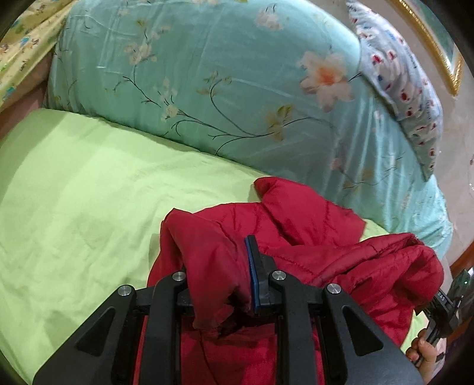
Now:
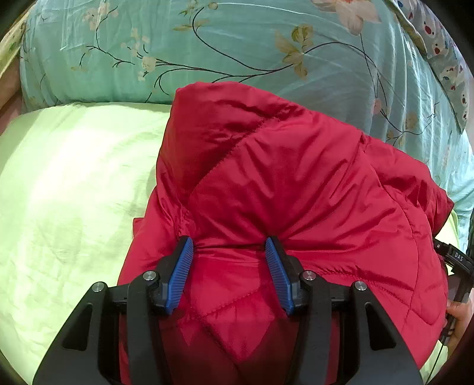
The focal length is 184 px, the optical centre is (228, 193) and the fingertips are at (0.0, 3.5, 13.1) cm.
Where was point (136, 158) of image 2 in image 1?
[157, 183]
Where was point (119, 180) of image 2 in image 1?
[144, 196]
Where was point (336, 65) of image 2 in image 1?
[306, 134]
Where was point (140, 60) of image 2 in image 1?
[166, 106]
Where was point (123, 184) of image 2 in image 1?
[148, 200]
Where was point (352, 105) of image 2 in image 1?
[314, 163]
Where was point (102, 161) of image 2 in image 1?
[129, 179]
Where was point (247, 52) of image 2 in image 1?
[243, 120]
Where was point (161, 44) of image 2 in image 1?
[184, 99]
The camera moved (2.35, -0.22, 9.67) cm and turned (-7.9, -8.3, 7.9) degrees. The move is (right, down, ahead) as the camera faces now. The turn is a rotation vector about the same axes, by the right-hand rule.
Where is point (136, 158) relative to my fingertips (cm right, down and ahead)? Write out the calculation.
Match in image 1: (157, 183)
Lens distortion: too large to triangulate
Estimated depth ≈ 17.5 cm
Right of the camera ≈ -9.8 cm
Down from the camera ≈ -3.7 cm
Offset = (right, down, depth) - fingertips = (-9.8, -3.7, 17.5) - (0.0, 3.5, 13.1) = (-9.8, -7.2, 4.4) cm
If I closed now, would that point be between the fingertips? no
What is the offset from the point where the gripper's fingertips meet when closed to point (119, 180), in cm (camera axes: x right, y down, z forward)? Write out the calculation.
Match in image 1: (144, 196)
Lens distortion: too large to triangulate
Estimated depth ≈ 16.0 cm
Right of the camera ≈ -10.9 cm
Down from the camera ≈ -1.4 cm
Offset = (right, down, depth) - fingertips = (-10.9, -1.4, 16.0) - (0.0, 3.5, 13.1) = (-10.9, -4.9, 2.9) cm
If I closed now, would that point be between the fingertips? no
